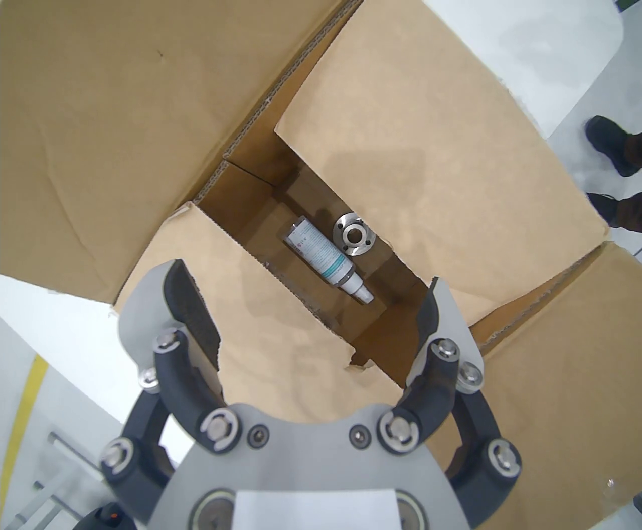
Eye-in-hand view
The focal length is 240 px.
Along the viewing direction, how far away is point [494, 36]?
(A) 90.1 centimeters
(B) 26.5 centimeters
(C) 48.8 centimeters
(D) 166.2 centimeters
(B)
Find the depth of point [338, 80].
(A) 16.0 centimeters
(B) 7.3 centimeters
(A)
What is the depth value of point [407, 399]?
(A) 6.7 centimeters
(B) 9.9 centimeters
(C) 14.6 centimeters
(A)
